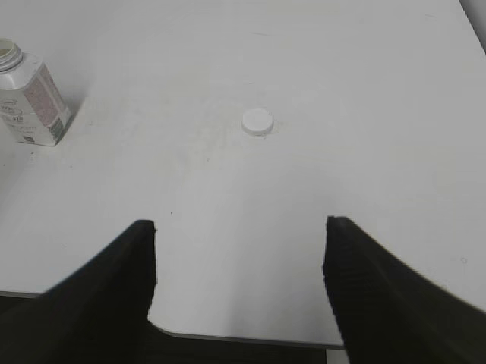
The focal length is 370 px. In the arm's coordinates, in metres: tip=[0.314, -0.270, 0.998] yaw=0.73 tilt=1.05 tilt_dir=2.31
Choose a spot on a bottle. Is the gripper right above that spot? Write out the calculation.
Bottle: at (34, 111)
Where the gripper would land: below the image
Gap right in the image ~ -0.224 m
Gap up in the image ~ 0.245 m
Image right, in the arm's axes = (cos(yaw), sin(yaw)) = (cos(0.73), sin(0.73)) = (0.745, 0.667)
Image up, in the arm's axes = (-sin(yaw), cos(yaw)) = (-0.667, 0.745)
Move = gap right * image right + gap up * image up = -0.224 * (0.745, 0.667) + 0.245 * (-0.667, 0.745) = (-0.330, 0.033) m
Target = tip + move = (0.314, -0.270) + (-0.330, 0.033) = (-0.016, -0.237) m
Length of the move = sqrt((-0.330)**2 + 0.033**2) = 0.332 m
Lined up (within 0.02 m)? 0.332 >= 0.02, so no
